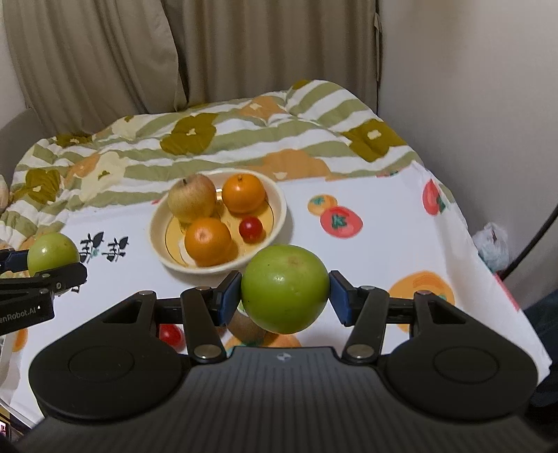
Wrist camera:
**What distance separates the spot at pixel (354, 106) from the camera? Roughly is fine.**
approx. 97cm

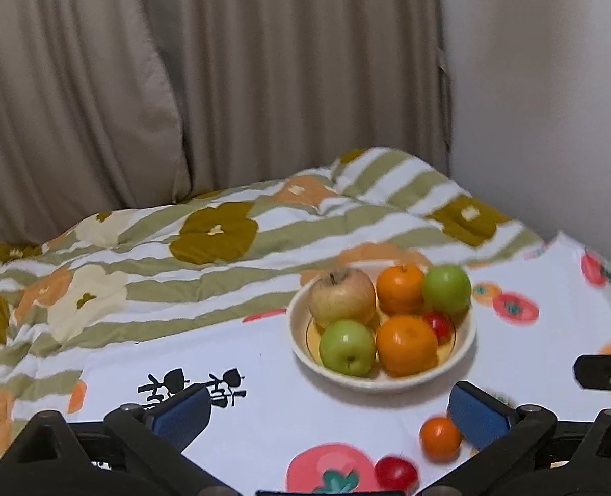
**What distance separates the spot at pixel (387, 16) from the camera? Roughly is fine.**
approx. 124cm

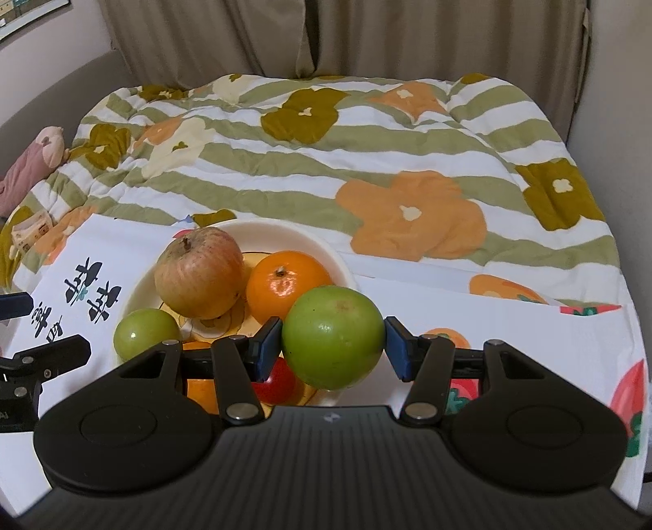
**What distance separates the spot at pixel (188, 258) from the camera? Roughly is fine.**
approx. 20cm

